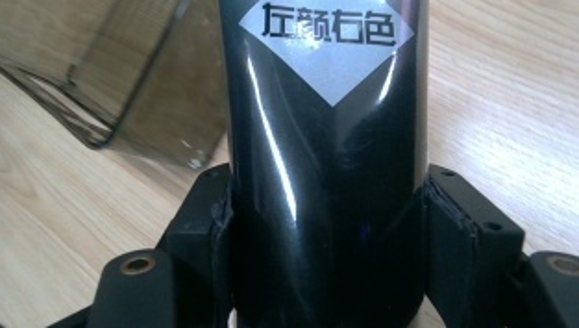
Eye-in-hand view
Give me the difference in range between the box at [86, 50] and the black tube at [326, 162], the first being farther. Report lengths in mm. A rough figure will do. 231 millimetres
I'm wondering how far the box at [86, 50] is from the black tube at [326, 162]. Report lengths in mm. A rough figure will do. 294 millimetres
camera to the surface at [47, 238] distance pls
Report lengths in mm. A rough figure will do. 286 millimetres
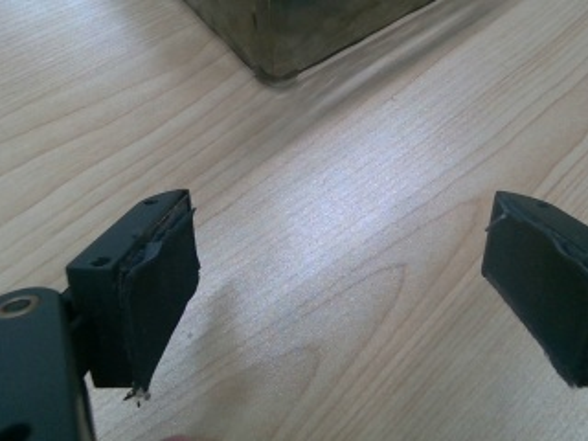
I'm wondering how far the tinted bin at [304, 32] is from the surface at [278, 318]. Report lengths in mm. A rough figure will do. 103 millimetres
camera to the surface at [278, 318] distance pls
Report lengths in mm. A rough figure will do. 124 millimetres
